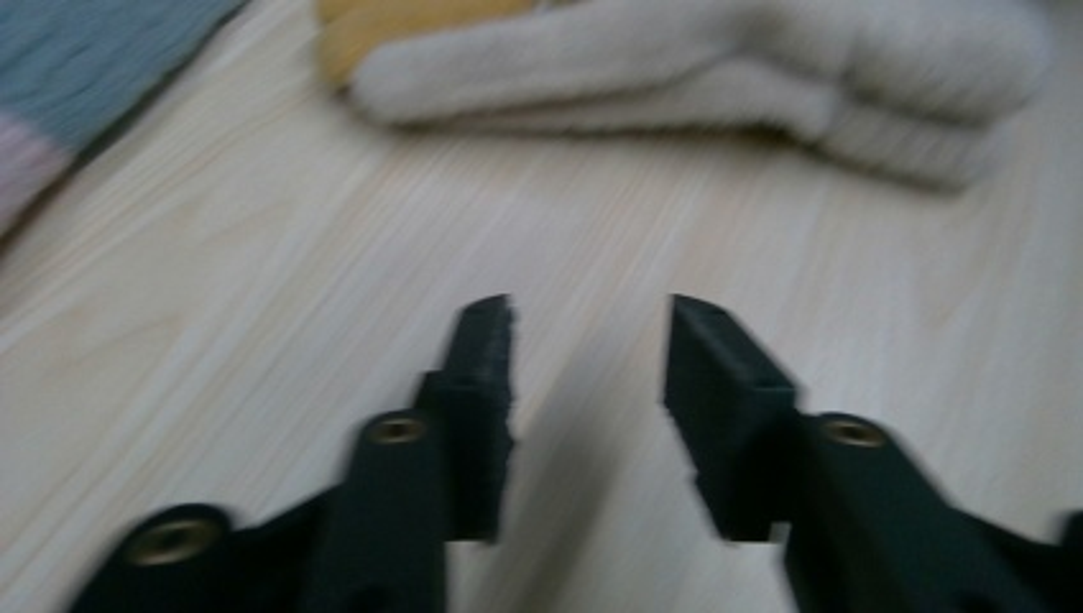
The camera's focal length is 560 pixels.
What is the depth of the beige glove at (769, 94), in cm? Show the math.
Physical size ~ 19.1 cm
Edge pixels: (348, 94), (1035, 94)
Size in the image = 1035 - 348 = 687 px
Distance = focal length * physical size / size in the image = 560 * 19.1 / 687 = 15.6 cm
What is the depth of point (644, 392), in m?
0.13
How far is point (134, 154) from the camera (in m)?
0.16
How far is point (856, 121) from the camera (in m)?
0.16
